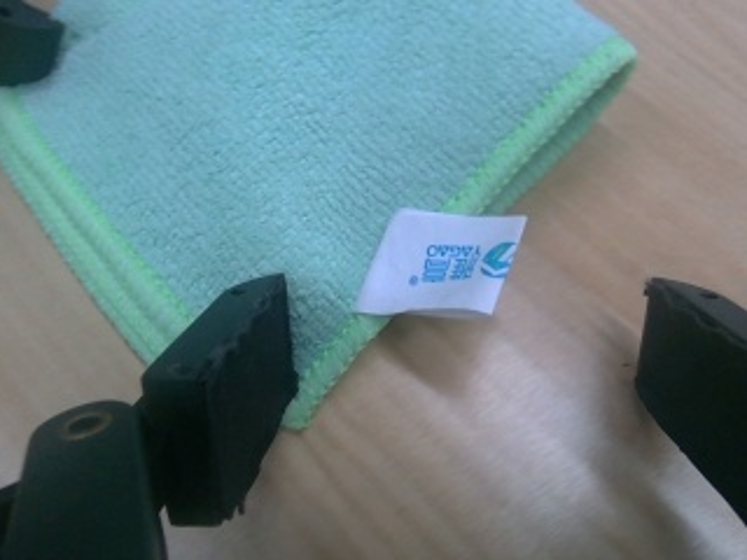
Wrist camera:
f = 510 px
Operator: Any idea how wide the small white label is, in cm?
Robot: 2
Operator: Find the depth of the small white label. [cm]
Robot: 9
